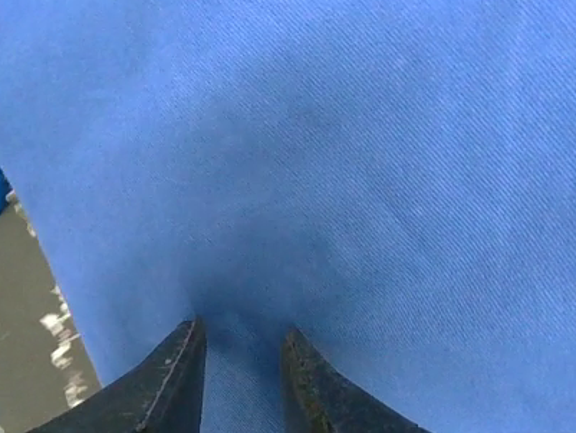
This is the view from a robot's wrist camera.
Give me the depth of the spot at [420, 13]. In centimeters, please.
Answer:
about 12.2 cm
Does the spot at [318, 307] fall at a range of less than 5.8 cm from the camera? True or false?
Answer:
false
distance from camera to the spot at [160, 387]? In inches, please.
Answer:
about 3.7 in
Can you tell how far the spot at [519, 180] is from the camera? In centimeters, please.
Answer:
about 12.6 cm
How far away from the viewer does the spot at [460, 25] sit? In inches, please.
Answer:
about 4.8 in
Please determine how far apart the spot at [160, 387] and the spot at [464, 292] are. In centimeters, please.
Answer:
about 7.6 cm
